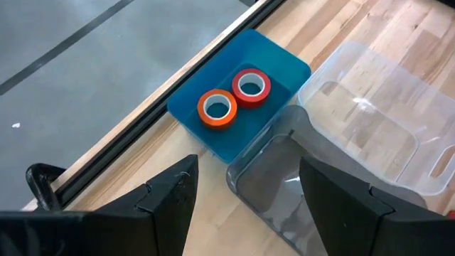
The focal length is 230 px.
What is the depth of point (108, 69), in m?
1.454
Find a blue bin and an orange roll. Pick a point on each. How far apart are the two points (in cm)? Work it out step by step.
Blue bin: pixel (281, 67), depth: about 37.2 cm
Orange roll: pixel (217, 109), depth: about 36.8 cm
Offset across the image: about 12.3 cm
Depth offset = 37.2 - 36.8 = 0.4 cm
Distance = sqrt(offset across the image^2 + depth offset^2) = sqrt(12.3^2 + 0.4^2) = 12.3 cm
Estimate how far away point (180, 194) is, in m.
0.078
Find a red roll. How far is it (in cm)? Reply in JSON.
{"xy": [251, 87], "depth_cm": 38.6}
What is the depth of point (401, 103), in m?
0.384
